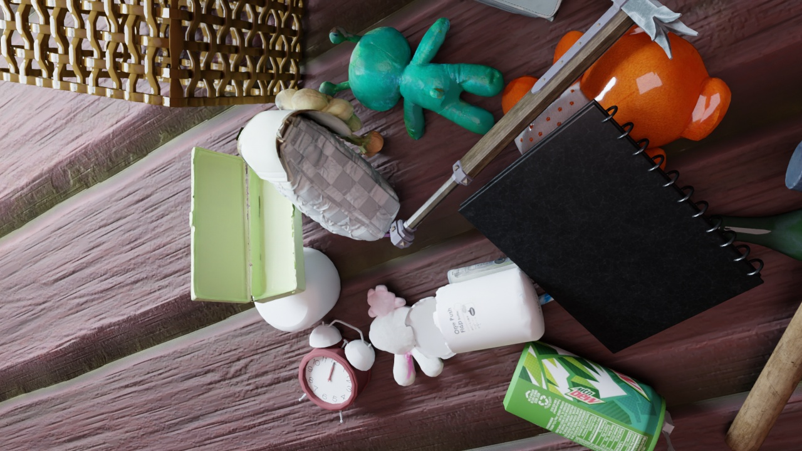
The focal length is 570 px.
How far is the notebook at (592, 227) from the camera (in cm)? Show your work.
Edge pixels: (524, 153), (699, 313)
Physical span ≈ 22.1 cm
Span in the image = √((699 - 524)² + (313 - 153)²) = 237 px
Distance from the camera = focal length · physical span / span in the image = 570 · 22.1 / 237 = 53.2 cm
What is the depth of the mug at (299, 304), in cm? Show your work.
Edge pixels: (331, 261), (272, 326)
Physical span ≈ 10.8 cm
Span in the image = √((331 - 272)² + (326 - 261)²) = 88 px
Distance from the camera = focal length · physical span / span in the image = 570 · 10.8 / 88 = 70.0 cm
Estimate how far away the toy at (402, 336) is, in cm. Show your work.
Edge pixels: (378, 285), (429, 376)
Physical span ≈ 12.4 cm
Span in the image = √((429 - 378)² + (376 - 285)²) = 104 px
Distance from the camera = focal length · physical span / span in the image = 570 · 12.4 / 104 = 68.0 cm
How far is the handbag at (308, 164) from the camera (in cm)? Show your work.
Edge pixels: (253, 116), (389, 230)
Physical span ≈ 18.9 cm
Span in the image = √((389 - 253)² + (230 - 116)²) = 177 px
Distance from the camera = focal length · physical span / span in the image = 570 · 18.9 / 177 = 60.9 cm
